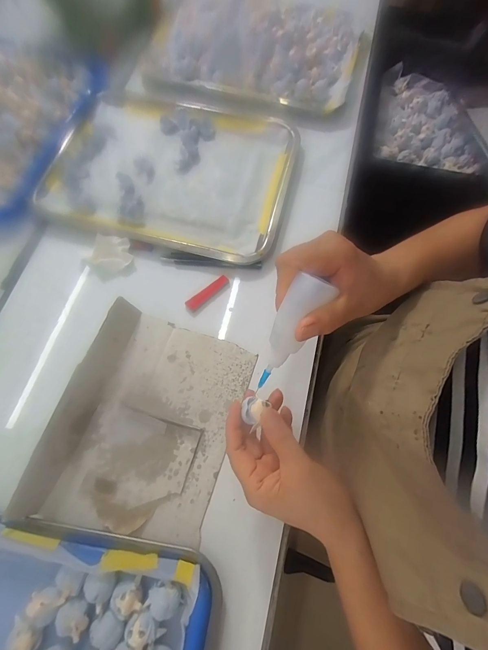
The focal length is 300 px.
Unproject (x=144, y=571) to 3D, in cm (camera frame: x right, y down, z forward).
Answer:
(-9.0, 22.4, 27.6)

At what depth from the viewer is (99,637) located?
26.4cm

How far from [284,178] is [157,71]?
0.994 feet

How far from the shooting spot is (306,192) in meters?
0.461

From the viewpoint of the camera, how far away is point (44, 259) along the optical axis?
0.410 metres

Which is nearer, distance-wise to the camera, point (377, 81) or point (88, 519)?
point (88, 519)

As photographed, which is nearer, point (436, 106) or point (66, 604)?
point (66, 604)

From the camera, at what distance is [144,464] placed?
326 millimetres

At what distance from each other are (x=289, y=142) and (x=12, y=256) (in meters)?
0.432

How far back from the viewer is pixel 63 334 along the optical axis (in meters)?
0.385

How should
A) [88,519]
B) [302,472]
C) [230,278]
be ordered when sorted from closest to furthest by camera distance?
[302,472], [88,519], [230,278]

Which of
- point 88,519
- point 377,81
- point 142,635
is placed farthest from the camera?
point 377,81

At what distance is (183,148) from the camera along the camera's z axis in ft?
1.536

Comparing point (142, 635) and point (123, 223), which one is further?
point (123, 223)

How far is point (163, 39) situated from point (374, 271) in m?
0.591

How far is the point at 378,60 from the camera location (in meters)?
0.609

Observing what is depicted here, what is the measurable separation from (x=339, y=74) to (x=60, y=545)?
753 millimetres

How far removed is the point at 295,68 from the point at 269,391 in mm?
526

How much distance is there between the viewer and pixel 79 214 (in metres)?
0.422

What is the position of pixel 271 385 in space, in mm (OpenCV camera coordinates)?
(27, 57, 289)

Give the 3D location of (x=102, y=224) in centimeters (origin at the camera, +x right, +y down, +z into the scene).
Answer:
(-19.4, -13.9, 41.9)

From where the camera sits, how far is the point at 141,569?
0.905 feet

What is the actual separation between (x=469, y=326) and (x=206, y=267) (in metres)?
0.296
